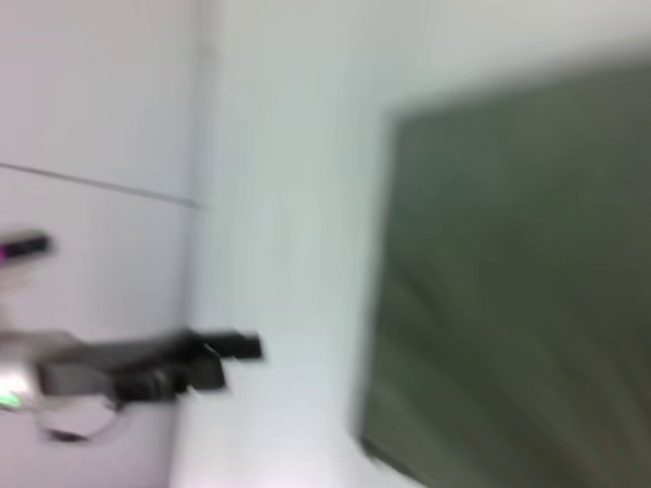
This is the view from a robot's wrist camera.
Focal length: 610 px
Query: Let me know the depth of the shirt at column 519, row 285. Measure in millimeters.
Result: Somewhere near 345 mm.
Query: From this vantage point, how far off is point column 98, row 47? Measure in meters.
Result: I'd estimate 0.82 m.
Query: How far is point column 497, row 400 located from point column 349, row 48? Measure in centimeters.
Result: That's roughly 34 cm.
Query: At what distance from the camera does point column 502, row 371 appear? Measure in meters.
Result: It's roughly 0.35 m from the lens.
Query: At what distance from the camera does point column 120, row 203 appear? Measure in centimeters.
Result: About 84 cm.
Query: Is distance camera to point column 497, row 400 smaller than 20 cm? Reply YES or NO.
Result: NO
